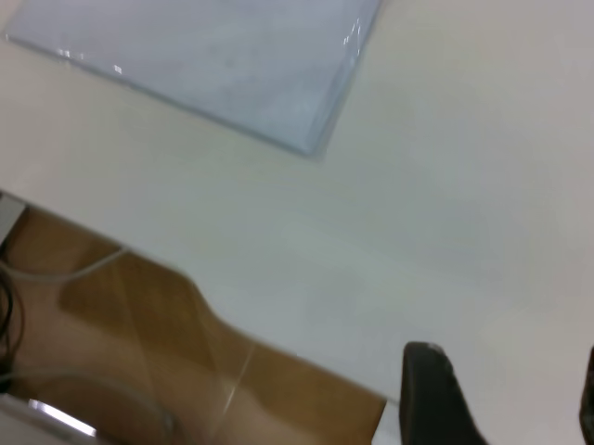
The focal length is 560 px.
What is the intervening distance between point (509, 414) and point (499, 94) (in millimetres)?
280

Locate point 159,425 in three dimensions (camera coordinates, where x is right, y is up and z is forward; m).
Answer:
(-0.292, -0.437, 1.253)

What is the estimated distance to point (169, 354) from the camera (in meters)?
1.295

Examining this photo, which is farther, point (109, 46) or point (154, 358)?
point (154, 358)

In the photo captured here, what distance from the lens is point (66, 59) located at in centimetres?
53.3

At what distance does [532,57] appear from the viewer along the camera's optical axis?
53.1 cm

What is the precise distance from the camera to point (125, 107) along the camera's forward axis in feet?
1.696

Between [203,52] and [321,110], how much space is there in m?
0.126

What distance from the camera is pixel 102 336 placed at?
131.8 centimetres

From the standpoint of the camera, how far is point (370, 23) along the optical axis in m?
0.545

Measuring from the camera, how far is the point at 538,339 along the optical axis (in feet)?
1.472

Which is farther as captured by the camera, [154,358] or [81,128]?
[154,358]

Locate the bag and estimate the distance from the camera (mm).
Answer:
[214, 56], 534 mm

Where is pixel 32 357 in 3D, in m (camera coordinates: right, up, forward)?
(-0.594, -0.298, 1.303)

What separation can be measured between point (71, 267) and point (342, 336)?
108.4 cm

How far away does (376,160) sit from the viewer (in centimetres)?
50.0

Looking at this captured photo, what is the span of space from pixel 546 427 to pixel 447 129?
0.258 meters
